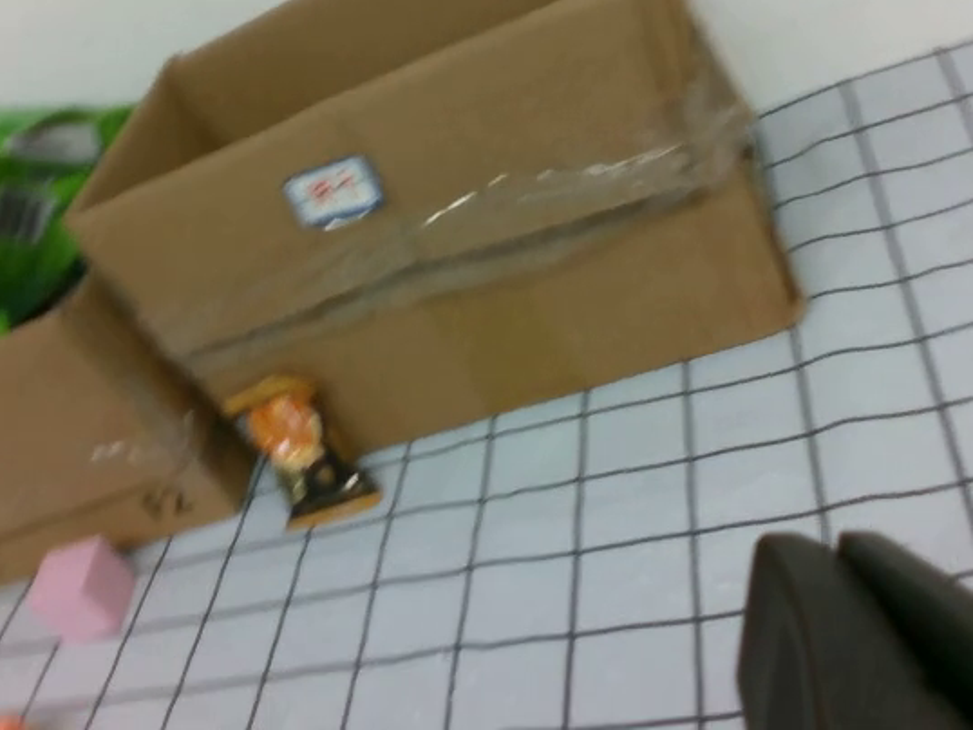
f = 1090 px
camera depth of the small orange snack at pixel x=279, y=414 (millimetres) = 536
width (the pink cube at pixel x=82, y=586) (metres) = 0.05
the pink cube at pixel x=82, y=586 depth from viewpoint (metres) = 0.55
